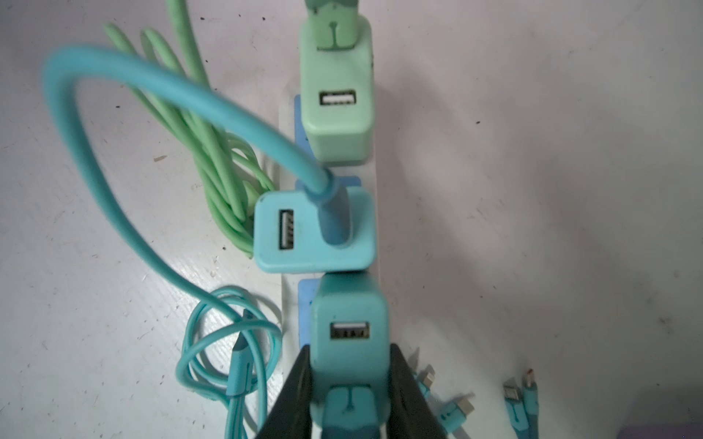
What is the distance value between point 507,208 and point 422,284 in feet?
0.218

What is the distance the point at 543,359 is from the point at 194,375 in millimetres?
203

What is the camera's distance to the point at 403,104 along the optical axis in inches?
5.88

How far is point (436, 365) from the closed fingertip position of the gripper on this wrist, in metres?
0.077

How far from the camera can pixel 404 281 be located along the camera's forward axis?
0.145m

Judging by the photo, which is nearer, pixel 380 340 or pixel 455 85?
pixel 380 340

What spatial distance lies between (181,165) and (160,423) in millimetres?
140

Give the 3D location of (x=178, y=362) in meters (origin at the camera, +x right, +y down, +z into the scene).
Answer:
(-0.098, 0.079, 0.140)

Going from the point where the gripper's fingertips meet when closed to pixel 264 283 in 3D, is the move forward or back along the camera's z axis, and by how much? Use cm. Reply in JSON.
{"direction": "forward", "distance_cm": 5.0}

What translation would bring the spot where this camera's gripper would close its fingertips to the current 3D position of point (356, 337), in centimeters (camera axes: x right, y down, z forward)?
(0.3, -1.6, -1.9)

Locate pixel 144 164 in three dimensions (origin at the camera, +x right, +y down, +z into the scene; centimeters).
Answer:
(-12.3, -2.8, 14.7)

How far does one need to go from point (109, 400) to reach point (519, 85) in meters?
0.299

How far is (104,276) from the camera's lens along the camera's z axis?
14.4cm

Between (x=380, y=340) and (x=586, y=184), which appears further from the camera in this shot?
(x=586, y=184)

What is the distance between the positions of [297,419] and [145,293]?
0.437 feet

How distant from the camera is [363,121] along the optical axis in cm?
8.0

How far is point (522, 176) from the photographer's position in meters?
0.148

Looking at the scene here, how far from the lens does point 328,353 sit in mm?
74

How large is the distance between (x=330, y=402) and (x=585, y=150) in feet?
0.622

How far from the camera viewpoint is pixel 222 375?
0.467 ft

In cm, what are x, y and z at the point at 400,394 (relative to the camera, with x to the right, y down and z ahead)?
(1.4, 4.7, 7.0)

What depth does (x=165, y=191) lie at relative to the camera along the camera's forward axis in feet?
0.480

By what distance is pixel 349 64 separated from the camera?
8.0 centimetres

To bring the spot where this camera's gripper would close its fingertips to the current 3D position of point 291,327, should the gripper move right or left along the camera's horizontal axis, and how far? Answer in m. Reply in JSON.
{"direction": "left", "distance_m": 0.031}
